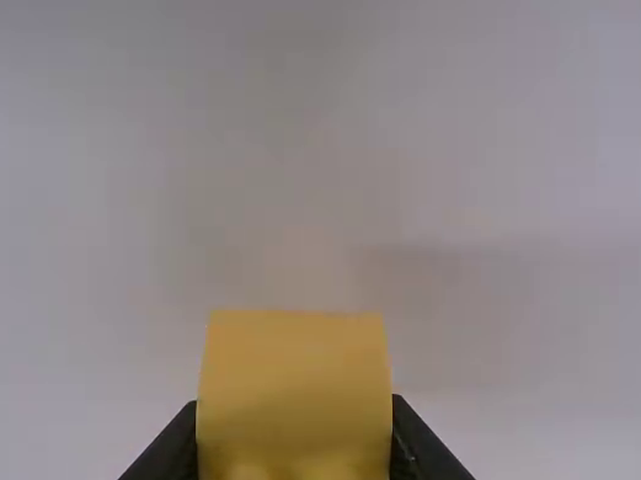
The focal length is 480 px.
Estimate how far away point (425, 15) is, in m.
0.104
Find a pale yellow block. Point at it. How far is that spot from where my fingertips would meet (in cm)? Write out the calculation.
Where the fingertips would meet: at (297, 425), depth ≈ 9.5 cm
Pale yellow block: at (293, 405), depth ≈ 7.7 cm
Forward = object depth - fingertip depth = 7.7 - 9.5 = -1.8 cm
Right of the fingertips ≈ -0.1 cm
Down from the fingertips ≈ -1.0 cm
Straight-line distance = √(forward² + right² + down²) = √((-1.8)² + (-0.1)² + (-1.0)²) = 2.1 cm
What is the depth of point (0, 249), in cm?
12.1
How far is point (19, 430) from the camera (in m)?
0.143
